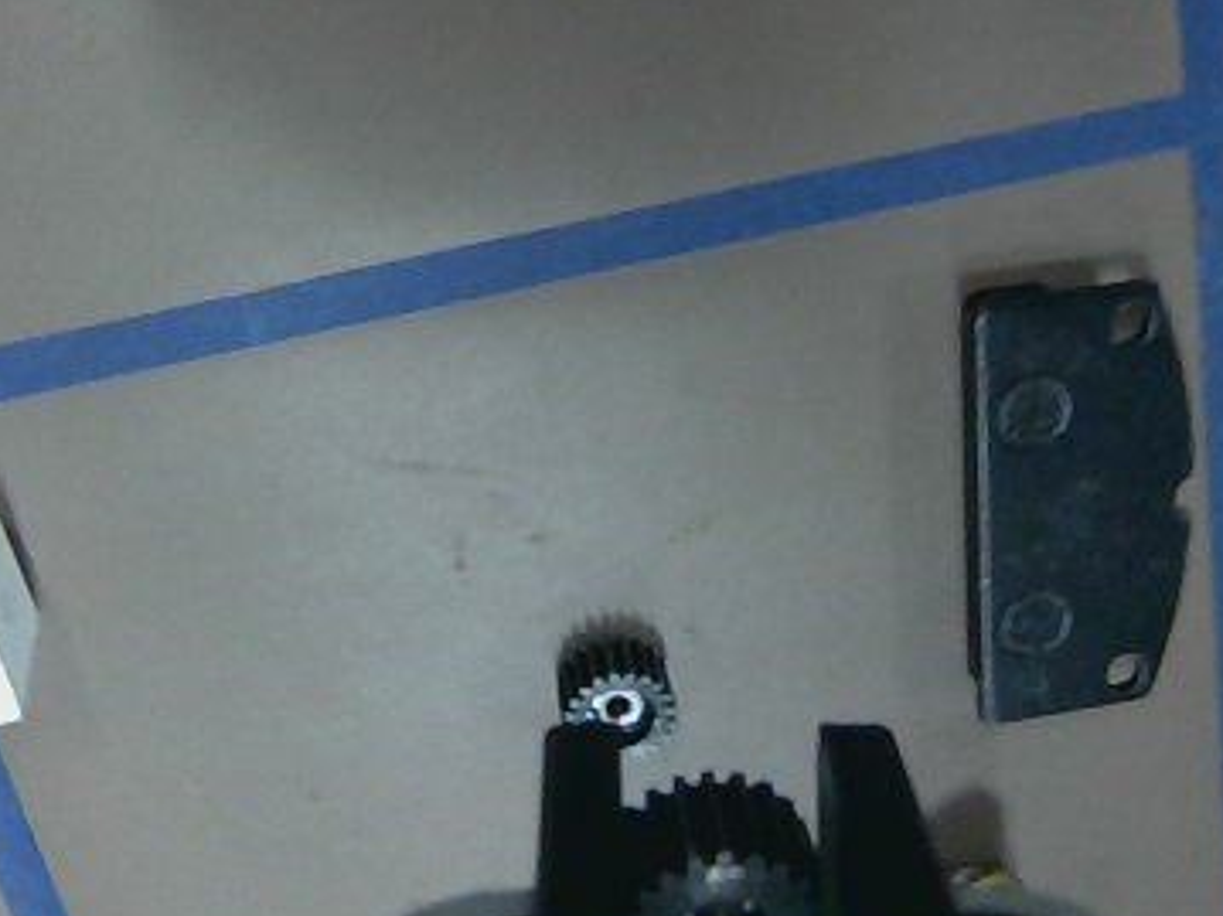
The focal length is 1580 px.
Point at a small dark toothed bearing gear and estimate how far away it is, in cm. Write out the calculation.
Position in the image: (611, 675)
Opposite edges: (560, 687), (672, 687)
Apparent span = 672 − 560 = 112 px
Actual span ≈ 2.1 cm
Distance = focal length × actual span ÷ apparent span = 1580 × 2.1 ÷ 112 = 29.6 cm
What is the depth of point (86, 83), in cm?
24.9
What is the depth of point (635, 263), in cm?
27.2
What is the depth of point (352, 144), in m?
0.258
